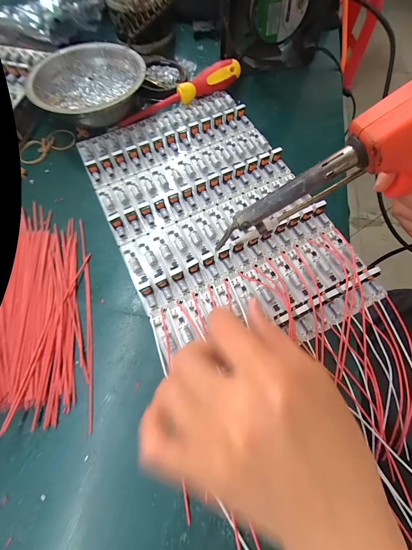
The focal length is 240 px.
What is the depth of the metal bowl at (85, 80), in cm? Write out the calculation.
Endpoints: (25, 84), (141, 84)
Actual size ≈ 13.8 cm
Apparent size = 141 - 25 = 116 px
Distance = focal length × actual size / apparent size = 240 × 13.8 / 116 = 28.6 cm
